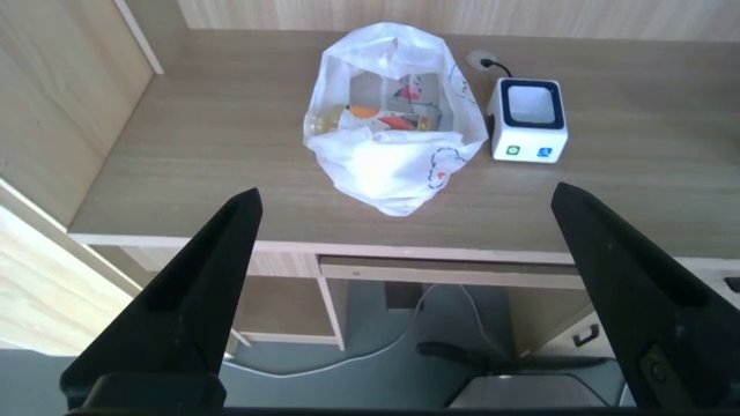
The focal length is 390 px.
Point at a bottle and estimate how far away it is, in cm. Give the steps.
Location: (345, 117)
Endpoints: (306, 120), (427, 116)
Size in the image = √((427 − 306)² + (120 − 116)²) = 121 px
Actual size ≈ 16.9 cm
Distance = focal length × actual size ÷ size in the image = 390 × 16.9 ÷ 121 = 54.5 cm
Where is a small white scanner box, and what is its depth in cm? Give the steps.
Location: (525, 104)
Endpoints: (525, 161), (529, 79)
Size in the image = √((529 − 525)² + (161 − 79)²) = 82 px
Actual size ≈ 12.3 cm
Distance = focal length × actual size ÷ size in the image = 390 × 12.3 ÷ 82 = 58.5 cm
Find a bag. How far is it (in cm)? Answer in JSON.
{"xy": [389, 71], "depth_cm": 63.2}
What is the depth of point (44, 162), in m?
0.47
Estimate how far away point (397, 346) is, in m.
1.10
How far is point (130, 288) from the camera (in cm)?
65.3
